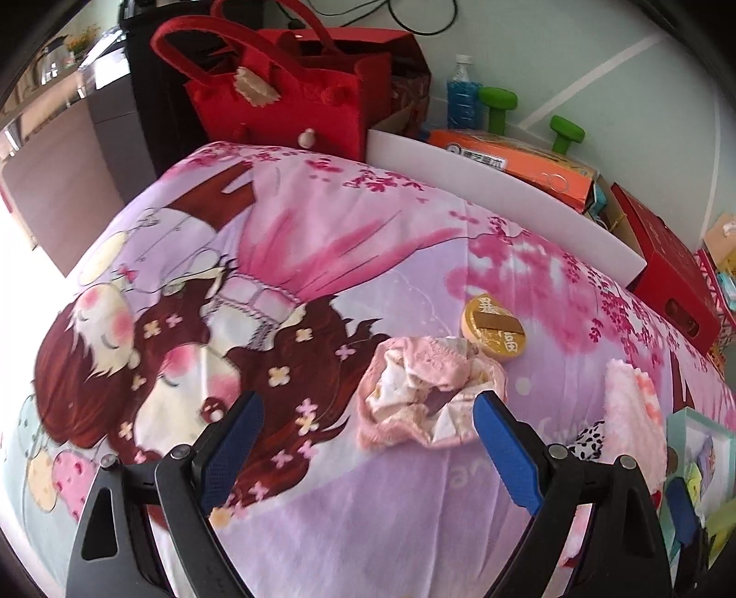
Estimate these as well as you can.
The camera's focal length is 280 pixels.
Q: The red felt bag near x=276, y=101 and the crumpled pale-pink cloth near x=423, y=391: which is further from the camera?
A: red felt bag
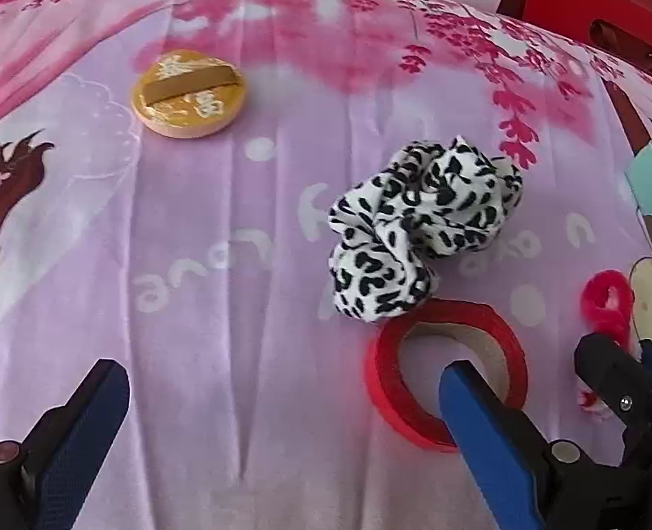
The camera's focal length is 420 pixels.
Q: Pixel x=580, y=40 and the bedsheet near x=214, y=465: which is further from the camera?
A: pixel x=580, y=40
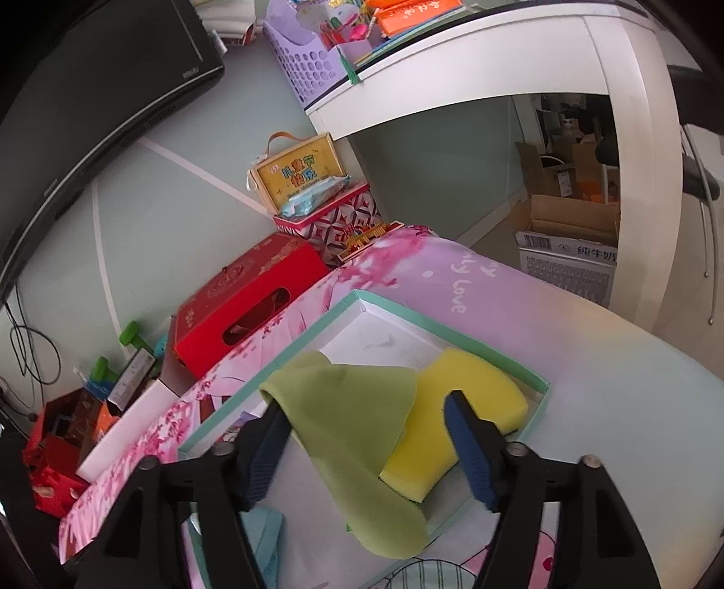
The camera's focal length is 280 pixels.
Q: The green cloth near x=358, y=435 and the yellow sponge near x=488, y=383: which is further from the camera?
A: yellow sponge
